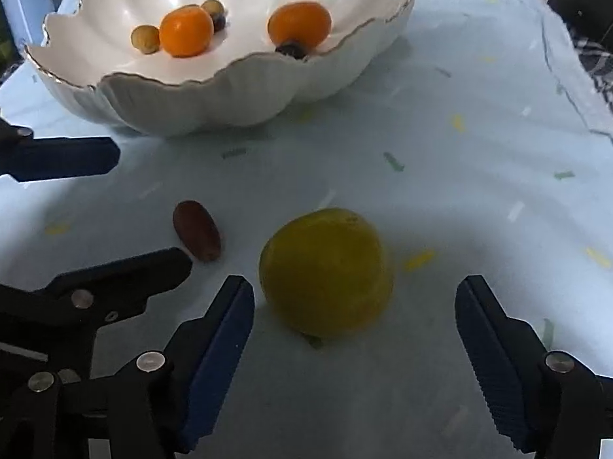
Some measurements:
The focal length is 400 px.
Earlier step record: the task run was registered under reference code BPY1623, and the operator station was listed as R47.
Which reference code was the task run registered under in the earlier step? BPY1623
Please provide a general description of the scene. A dark gripper is open around a yellow-green round fruit resting on a pale cloth with small coloured flecks. A dark red, date-like item lies to the left of the fruit. Behind them is a white scalloped bowl holding orange fruits and several smaller round items.
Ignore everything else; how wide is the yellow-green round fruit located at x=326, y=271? 1.8 in
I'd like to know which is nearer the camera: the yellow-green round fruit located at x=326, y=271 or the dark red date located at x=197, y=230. the yellow-green round fruit
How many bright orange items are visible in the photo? Two bright orange items
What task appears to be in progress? The gripper appears to be about to pick up the yellow-green round fruit, possibly to place it in the bowl.
